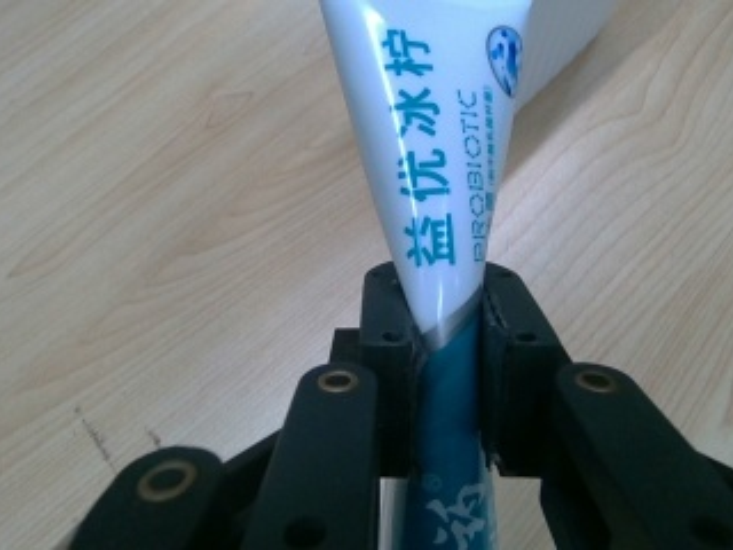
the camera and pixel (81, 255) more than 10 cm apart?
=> Yes
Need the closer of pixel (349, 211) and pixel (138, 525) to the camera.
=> pixel (138, 525)
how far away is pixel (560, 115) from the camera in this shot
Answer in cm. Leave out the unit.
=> 25.9
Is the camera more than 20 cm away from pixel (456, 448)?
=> No
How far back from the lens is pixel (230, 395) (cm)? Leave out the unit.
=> 22.8
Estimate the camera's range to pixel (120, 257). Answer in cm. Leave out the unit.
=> 25.5
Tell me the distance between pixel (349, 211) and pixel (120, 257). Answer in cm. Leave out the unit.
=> 11.8
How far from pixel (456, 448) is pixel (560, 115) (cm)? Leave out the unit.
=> 22.6
